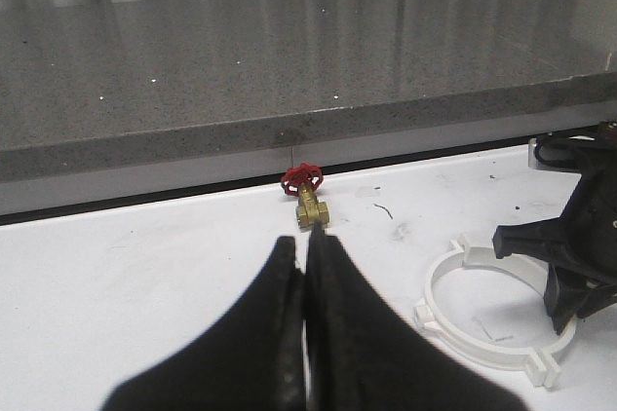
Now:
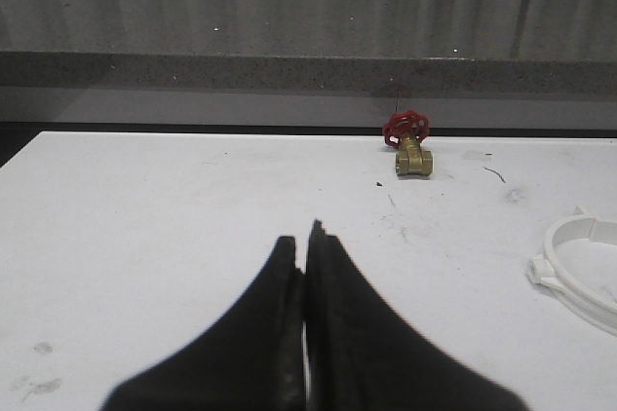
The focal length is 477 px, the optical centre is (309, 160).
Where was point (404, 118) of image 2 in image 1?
[299, 171]
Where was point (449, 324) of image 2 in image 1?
hidden
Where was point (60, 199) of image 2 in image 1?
out of view
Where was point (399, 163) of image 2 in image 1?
[299, 217]
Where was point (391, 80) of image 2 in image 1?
[282, 134]
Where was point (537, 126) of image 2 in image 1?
[416, 151]
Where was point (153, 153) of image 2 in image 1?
[56, 245]
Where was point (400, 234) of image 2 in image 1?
hidden
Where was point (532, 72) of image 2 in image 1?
[404, 110]
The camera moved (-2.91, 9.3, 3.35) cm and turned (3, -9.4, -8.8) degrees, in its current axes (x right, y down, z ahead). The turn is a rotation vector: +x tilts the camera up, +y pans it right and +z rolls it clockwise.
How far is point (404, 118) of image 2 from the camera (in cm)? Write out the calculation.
In image 1: (299, 171)
Lens distortion: small
Corrected for the turn = (299, 171) rotated by (-3, 9.4, 8.8) degrees = (374, 201)
Parallax in y = 201 - 118 = 83 px
Pixels from centre = 201 - 160 = 41 px
Depth = (focal length · move down - pixels from centre · move ahead) / parallax = (477 · 9.3 - 41 · 3.35) / 83 = (4436.1 - 137.35) / 83 = 4298.75 / 83 = 51.8 cm
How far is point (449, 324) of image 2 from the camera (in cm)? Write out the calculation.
In image 1: hidden, so can't triangulate
Estimated depth ≈ 32.2 cm
